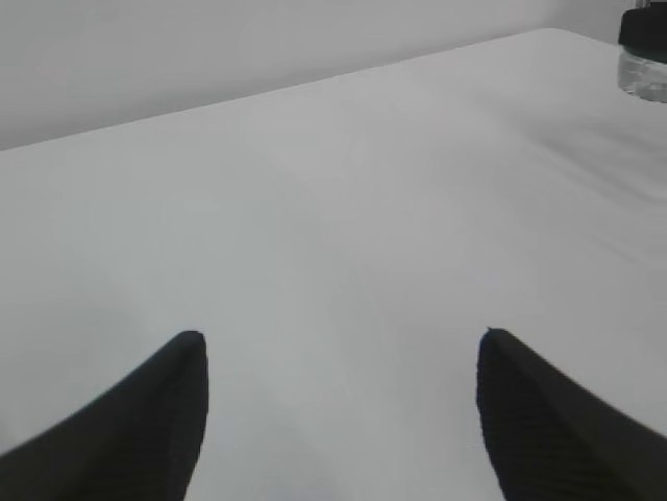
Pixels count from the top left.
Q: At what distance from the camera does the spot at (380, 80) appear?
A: Around 51.6 centimetres.
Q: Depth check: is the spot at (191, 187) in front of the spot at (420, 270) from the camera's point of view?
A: Nope.
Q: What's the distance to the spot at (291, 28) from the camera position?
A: Around 49.2 centimetres.
